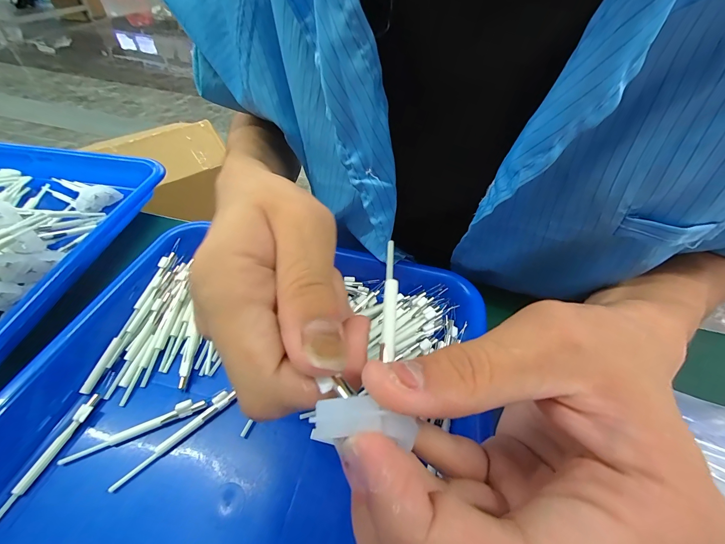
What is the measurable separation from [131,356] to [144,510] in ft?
0.279

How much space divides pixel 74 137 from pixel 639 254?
2.263 m

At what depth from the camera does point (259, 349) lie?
0.298ft

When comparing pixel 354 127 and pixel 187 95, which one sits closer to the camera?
pixel 354 127

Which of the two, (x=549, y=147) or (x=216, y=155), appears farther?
(x=216, y=155)

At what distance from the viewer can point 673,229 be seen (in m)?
0.147

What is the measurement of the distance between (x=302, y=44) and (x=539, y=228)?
0.174m

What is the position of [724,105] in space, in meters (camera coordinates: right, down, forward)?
(0.142, -0.065, 0.120)

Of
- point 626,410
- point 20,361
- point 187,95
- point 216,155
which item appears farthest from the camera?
point 187,95

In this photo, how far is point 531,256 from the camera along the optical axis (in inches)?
7.76

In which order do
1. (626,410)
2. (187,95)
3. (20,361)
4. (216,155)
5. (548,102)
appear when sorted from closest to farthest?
(626,410)
(548,102)
(20,361)
(216,155)
(187,95)

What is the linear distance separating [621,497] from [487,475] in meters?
0.050

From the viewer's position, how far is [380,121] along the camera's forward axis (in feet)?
0.524

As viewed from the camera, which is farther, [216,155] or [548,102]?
[216,155]

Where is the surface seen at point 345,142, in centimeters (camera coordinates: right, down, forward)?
(-1.0, -7.3, 17.2)

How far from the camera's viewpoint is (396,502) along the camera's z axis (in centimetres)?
6.6

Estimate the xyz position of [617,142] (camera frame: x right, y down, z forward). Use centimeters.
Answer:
(11.8, -6.0, 14.2)

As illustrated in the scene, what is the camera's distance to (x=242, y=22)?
0.193m

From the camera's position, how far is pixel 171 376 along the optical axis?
19.1 centimetres

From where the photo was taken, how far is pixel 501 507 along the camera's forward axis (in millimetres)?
98

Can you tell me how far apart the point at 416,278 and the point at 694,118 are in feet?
0.531

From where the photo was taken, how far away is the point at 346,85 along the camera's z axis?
151 millimetres
